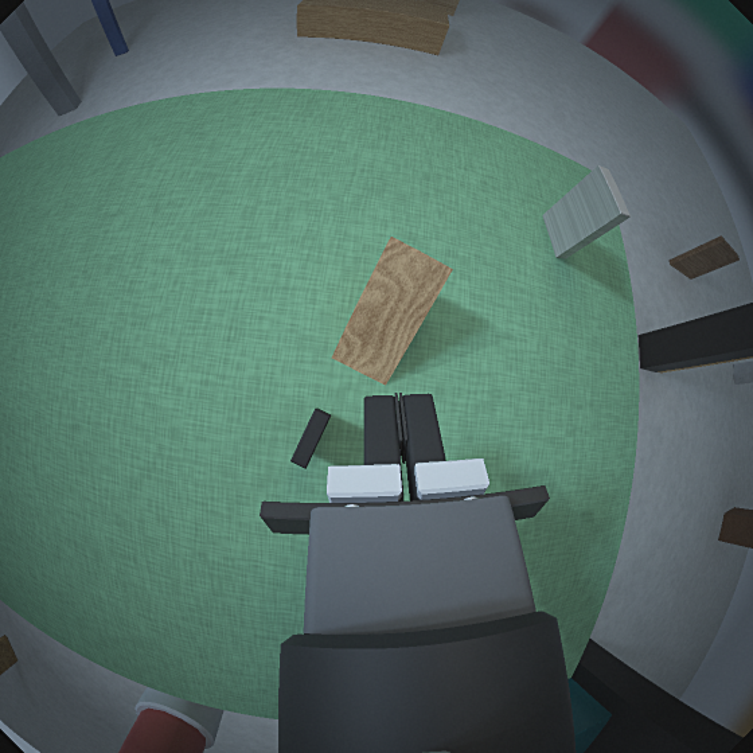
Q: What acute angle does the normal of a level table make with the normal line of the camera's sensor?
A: 10 degrees.
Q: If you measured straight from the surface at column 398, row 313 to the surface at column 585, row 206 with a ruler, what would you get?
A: 19 centimetres.
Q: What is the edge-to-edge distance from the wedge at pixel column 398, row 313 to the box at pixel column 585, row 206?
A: 14 centimetres.
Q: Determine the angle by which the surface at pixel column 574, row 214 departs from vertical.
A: 0 degrees.
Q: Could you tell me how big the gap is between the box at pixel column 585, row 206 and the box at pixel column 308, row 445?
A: 24 centimetres.
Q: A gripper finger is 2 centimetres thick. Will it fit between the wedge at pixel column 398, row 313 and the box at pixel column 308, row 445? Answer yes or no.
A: Yes.
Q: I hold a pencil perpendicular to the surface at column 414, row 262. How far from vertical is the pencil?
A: 36 degrees.
